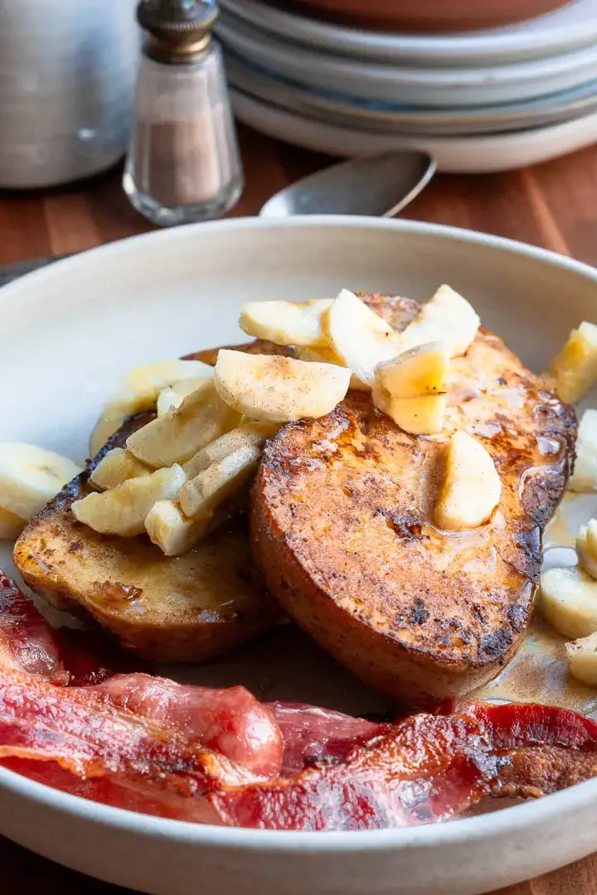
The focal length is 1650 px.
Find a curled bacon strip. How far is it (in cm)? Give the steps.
Pixel: (204, 717)
Endpoints: (105, 681), (283, 747)
Apparent span = sqrt((283 - 105)^2 + (747 - 681)^2) = 190 px
Real span ≈ 4.1 cm
Distance from the camera = focal length * real span / apparent span = 1650 * 4.1 / 190 = 35.6 cm
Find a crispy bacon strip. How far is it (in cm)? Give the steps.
Pixel: (376, 781)
Endpoints: (220, 816), (502, 760)
Apparent span = sqrt((502 - 220)^2 + (816 - 760)^2) = 288 px
Real span ≈ 6.0 cm
Distance from the camera = focal length * real span / apparent span = 1650 * 6.0 / 288 = 34.4 cm
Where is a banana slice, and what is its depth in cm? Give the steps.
Pixel: (279, 386)
Endpoints: (214, 379), (345, 393)
Apparent span = sqrt((345 - 214)^2 + (393 - 379)^2) = 132 px
Real span ≈ 3.2 cm
Distance from the camera = focal length * real span / apparent span = 1650 * 3.2 / 132 = 40.0 cm
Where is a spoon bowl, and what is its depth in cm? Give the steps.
Pixel: (356, 187)
Endpoints: (261, 209), (435, 167)
Apparent span = sqrt((435 - 261)^2 + (209 - 167)^2) = 179 px
Real span ≈ 6.2 cm
Distance from the camera = focal length * real span / apparent span = 1650 * 6.2 / 179 = 57.2 cm
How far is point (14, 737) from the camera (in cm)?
34.8
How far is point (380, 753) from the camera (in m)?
0.355
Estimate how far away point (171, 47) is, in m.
0.539
